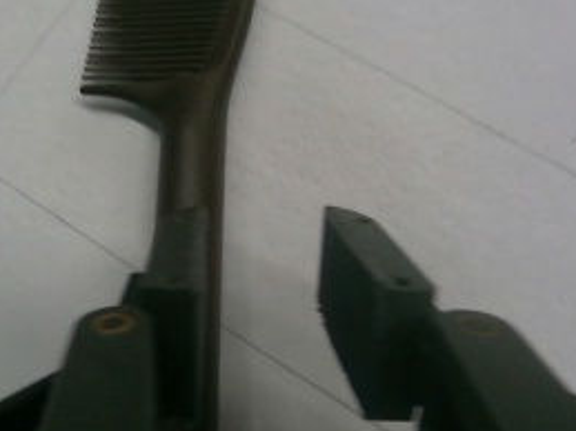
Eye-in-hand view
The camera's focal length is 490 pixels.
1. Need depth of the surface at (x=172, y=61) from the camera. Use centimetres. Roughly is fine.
14 centimetres.
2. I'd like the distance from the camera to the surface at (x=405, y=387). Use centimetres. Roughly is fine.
8 centimetres.
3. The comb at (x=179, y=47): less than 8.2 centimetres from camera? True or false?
False.
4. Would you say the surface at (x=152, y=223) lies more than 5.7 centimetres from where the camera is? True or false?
True.
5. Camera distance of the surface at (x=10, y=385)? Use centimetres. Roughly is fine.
13 centimetres.
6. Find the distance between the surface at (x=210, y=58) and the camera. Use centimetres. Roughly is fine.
14 centimetres.
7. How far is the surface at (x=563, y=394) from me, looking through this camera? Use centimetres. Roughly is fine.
6 centimetres.
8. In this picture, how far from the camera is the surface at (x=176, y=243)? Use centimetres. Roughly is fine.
9 centimetres.
